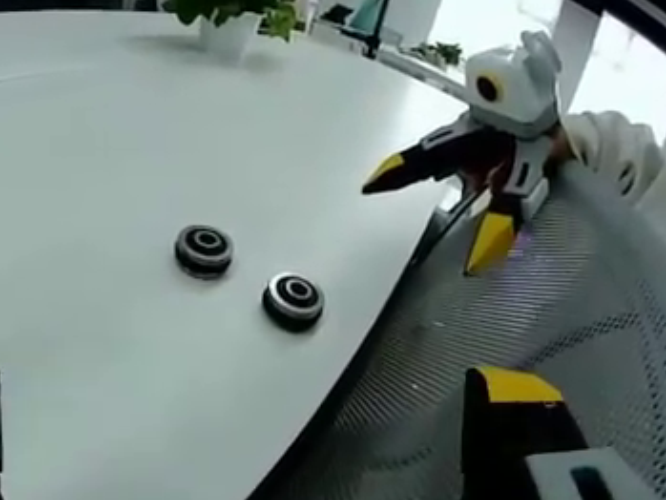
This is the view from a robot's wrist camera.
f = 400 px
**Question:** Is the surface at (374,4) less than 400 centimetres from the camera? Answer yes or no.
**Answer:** Yes

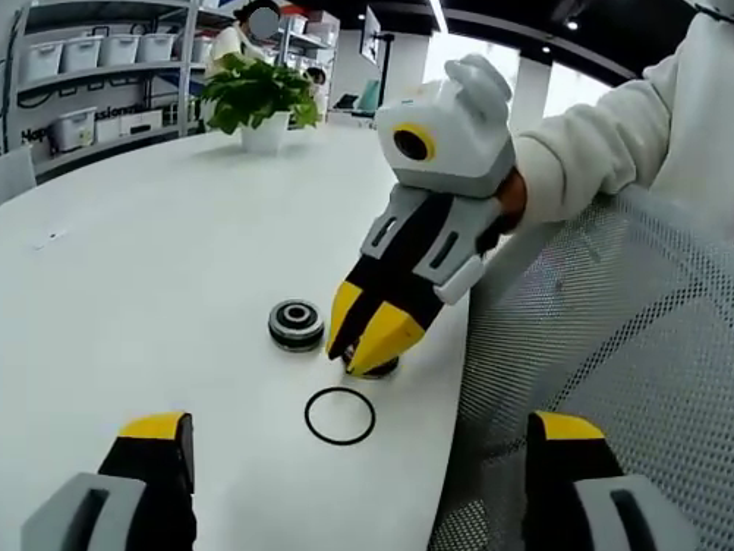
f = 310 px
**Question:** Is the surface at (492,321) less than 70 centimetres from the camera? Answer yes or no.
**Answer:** Yes

